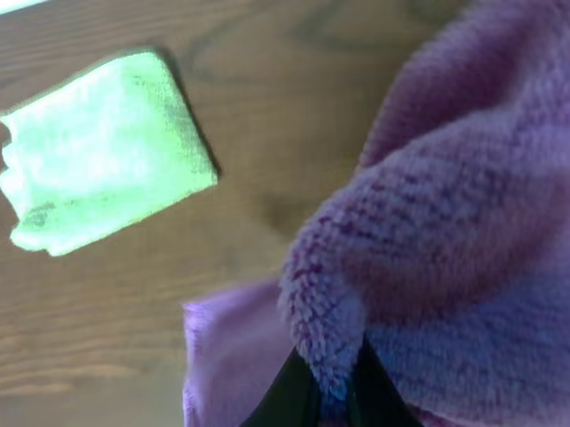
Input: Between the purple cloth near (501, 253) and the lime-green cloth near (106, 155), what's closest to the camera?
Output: The purple cloth is closer to the camera.
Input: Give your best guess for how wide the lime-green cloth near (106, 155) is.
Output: 16.3 centimeters
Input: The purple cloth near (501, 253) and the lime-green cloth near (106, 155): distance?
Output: Looks like 29.8 centimeters.
